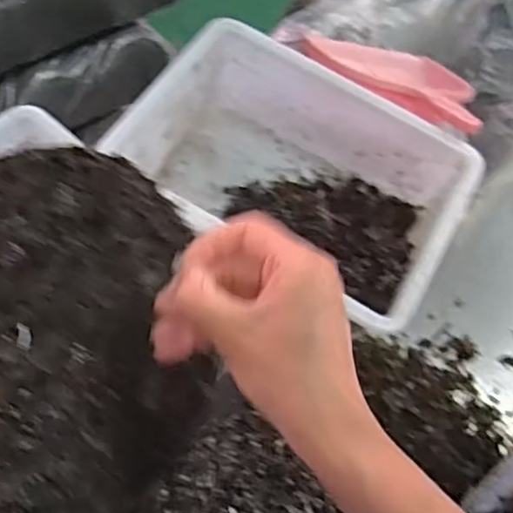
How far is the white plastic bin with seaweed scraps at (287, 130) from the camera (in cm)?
74.0
